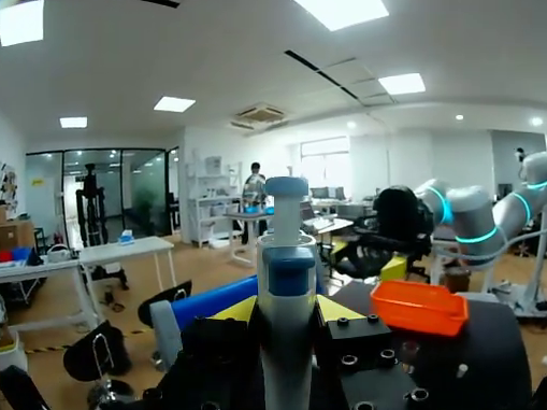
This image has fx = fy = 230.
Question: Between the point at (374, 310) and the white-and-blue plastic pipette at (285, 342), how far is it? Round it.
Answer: Roughly 0.6 meters.

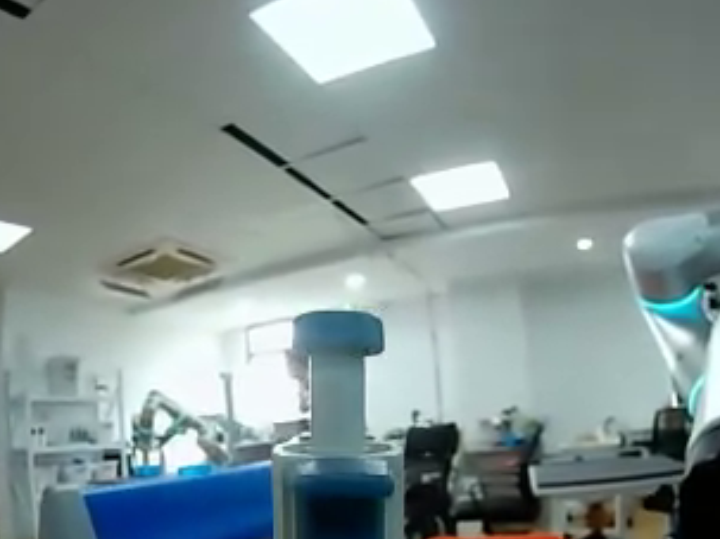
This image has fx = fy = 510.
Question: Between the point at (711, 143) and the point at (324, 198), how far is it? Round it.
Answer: Roughly 2.8 meters.

